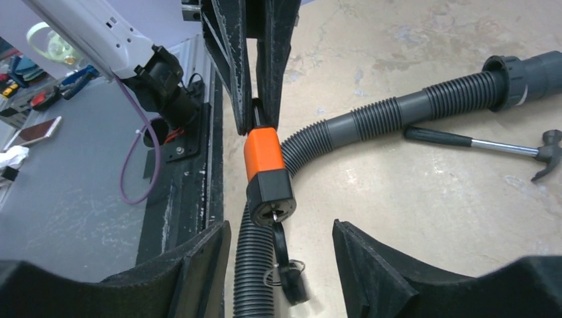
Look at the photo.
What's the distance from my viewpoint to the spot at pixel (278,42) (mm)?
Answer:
155 mm.
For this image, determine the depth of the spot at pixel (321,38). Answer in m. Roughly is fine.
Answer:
0.58 m.
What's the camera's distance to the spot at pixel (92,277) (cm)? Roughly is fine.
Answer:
45 cm.
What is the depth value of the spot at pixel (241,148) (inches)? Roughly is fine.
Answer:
20 in.
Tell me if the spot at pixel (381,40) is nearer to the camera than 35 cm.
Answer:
No.
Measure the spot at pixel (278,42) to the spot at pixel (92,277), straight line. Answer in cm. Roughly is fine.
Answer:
48 cm.
